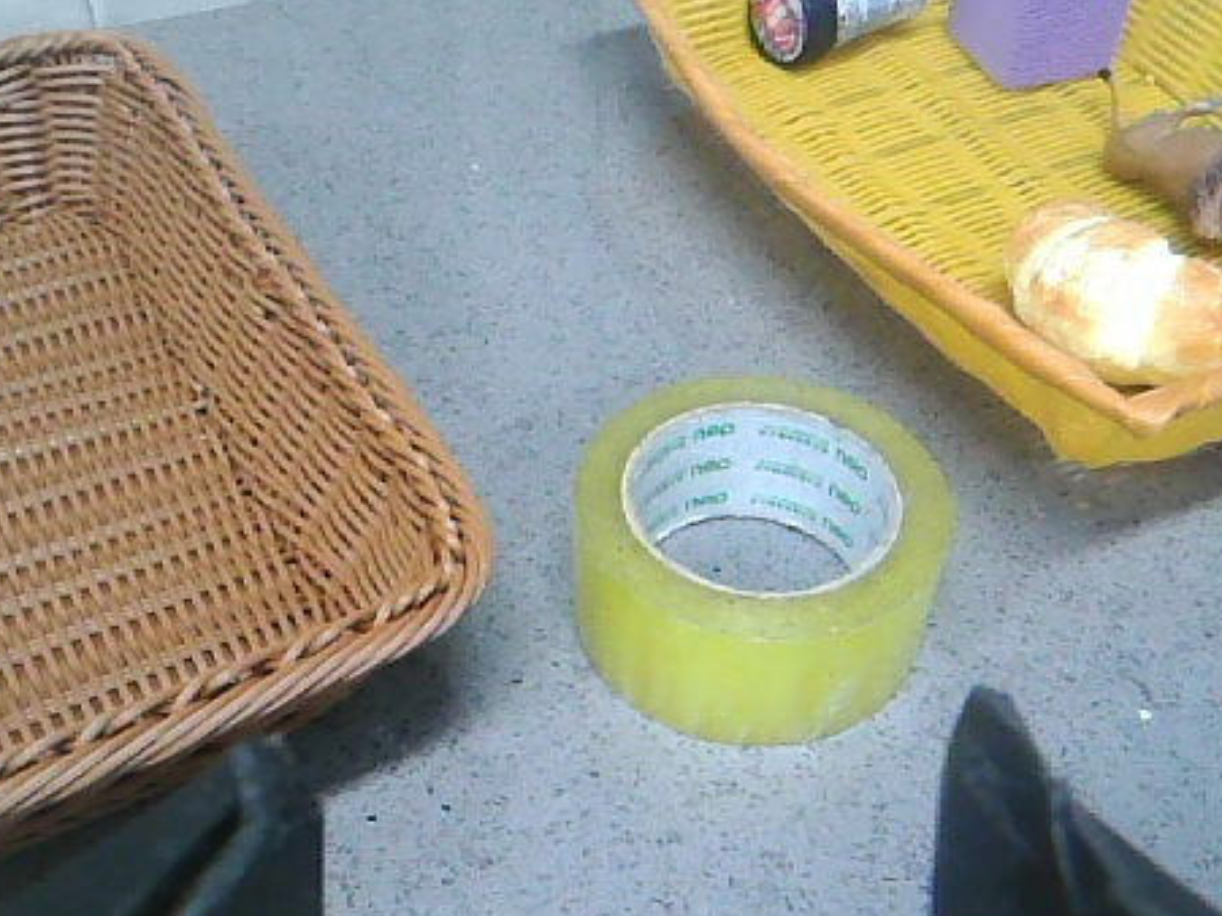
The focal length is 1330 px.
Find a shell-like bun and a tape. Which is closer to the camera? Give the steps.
Shell-like bun: at (1147, 313), depth ≈ 44.9 cm
Tape: at (730, 665), depth ≈ 35.5 cm
Compare the depths: 35.5 < 44.9
Closer: tape
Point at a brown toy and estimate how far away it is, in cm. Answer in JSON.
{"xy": [1212, 172], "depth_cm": 53.9}
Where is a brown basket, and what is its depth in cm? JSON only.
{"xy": [128, 508], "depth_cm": 41.4}
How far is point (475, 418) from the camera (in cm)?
47.3
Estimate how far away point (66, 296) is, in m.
0.487
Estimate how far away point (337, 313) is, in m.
0.403
